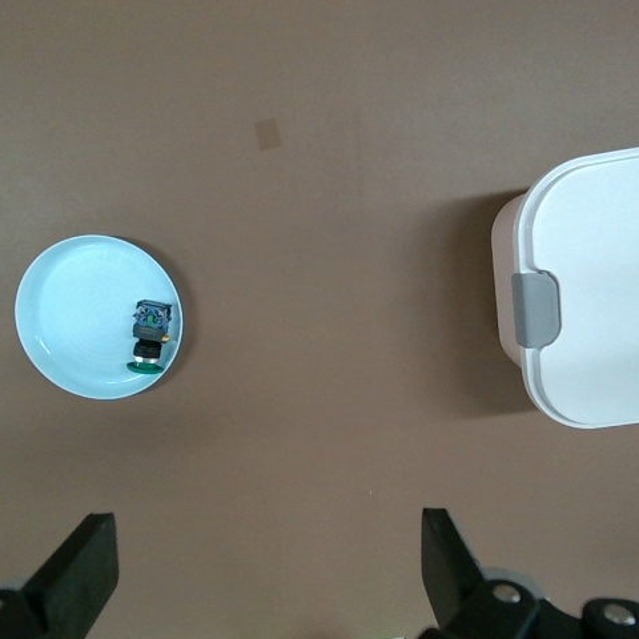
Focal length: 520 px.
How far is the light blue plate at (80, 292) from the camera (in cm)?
59.1
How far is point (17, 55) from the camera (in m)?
0.537
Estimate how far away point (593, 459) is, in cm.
62.7
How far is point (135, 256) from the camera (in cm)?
57.3
